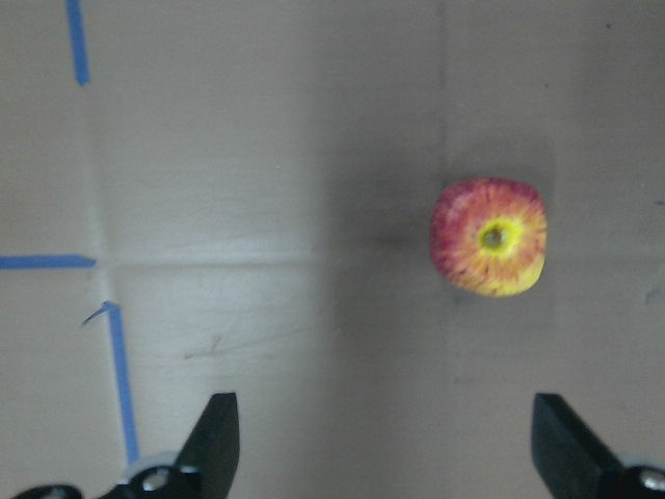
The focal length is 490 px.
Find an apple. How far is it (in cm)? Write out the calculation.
Location: (488, 229)
Edges: (488, 178), (488, 295)
Size in pixels = 295 - 178 = 117 px
Real size ≈ 6.8 cm
Depth = focal length × real size / size in pixels = 490 × 6.8 / 117 = 28.5 cm
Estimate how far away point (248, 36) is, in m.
0.297
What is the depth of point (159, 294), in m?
0.336
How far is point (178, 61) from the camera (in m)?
0.303
